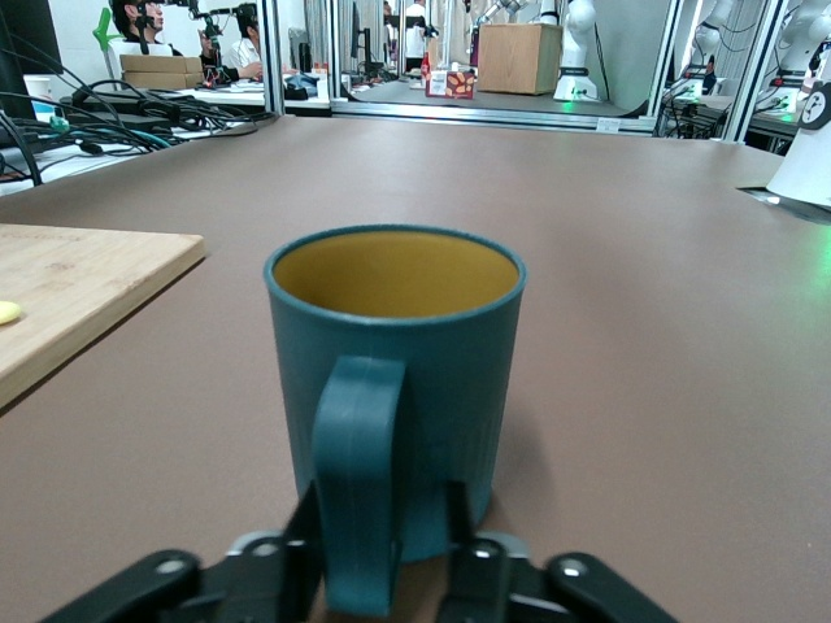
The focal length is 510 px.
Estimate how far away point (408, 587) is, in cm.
16.0
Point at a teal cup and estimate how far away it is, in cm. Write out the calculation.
Pixel: (359, 299)
Opposite edges: (387, 224), (437, 554)
Size in the image = √((437 - 387)² + (554 - 224)²) = 334 px
Actual size ≈ 10.9 cm
Distance = focal length × actual size / size in the image = 510 × 10.9 / 334 = 16.6 cm
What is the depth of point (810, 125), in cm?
62.8
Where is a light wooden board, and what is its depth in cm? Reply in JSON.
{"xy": [75, 279], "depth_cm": 32.6}
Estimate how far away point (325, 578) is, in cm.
12.2
